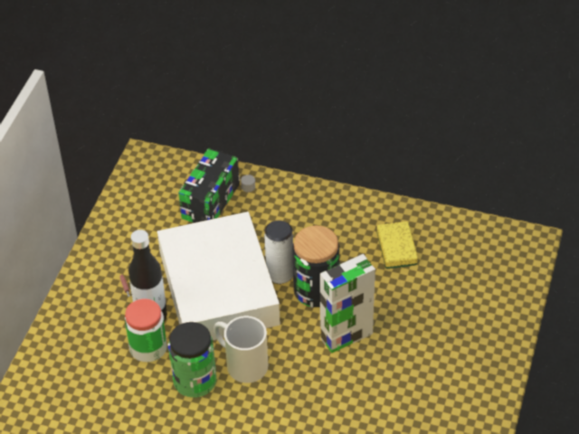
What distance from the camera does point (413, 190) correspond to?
3921 millimetres

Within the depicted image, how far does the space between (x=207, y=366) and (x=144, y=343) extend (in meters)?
0.138

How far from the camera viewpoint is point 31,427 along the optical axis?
8.294ft

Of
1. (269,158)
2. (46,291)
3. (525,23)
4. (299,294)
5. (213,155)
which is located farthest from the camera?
(525,23)

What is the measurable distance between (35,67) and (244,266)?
1831 millimetres

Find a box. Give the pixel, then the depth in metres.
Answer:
(218,272), 2.668 metres

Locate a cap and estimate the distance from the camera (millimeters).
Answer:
(248, 183), 2881 millimeters

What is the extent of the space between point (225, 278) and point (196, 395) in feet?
0.775

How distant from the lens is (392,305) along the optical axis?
269.4 cm

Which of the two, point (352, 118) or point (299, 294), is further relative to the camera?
point (352, 118)

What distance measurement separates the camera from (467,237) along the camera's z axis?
2.802 meters

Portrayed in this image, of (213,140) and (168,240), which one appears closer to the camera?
(168,240)

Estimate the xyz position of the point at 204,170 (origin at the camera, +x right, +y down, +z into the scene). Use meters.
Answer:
(-0.171, -0.093, 2.825)

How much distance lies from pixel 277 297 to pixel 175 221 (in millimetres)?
286

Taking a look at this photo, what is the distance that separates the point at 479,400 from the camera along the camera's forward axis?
2548 mm

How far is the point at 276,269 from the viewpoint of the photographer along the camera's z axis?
106.23 inches

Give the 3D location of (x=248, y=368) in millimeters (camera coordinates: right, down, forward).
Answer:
(-74, 273, 2548)

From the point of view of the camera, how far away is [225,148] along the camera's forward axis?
404.2cm

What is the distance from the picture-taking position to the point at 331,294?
2.489 metres
